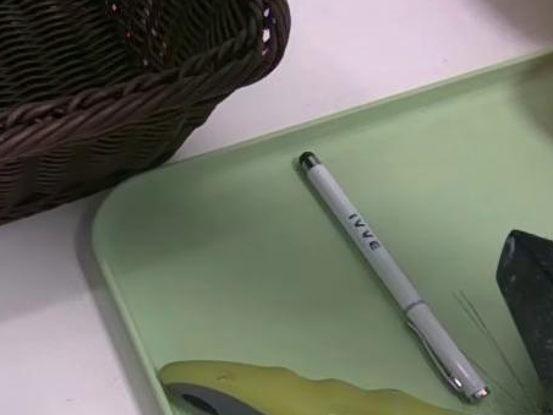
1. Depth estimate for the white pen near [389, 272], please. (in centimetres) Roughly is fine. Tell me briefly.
It's 36 cm away.
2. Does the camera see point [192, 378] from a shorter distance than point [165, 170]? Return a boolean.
true
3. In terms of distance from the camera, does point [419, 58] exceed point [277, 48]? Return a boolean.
true
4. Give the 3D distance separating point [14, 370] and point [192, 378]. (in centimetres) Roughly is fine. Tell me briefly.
roughly 8 cm
